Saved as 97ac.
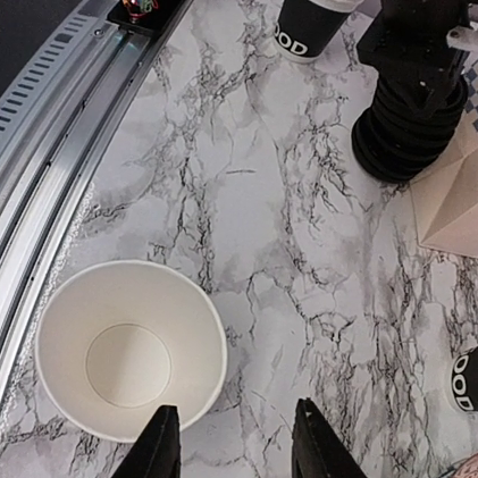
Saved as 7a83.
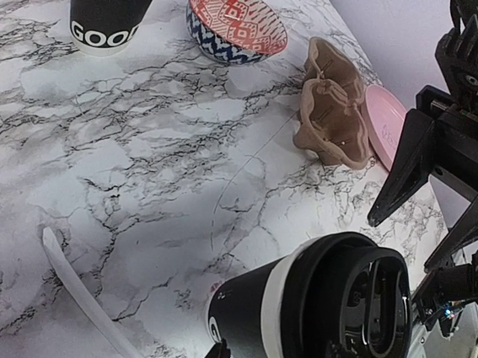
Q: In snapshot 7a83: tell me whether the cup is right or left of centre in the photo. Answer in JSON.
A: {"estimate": "left"}
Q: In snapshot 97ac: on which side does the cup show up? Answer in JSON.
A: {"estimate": "right"}
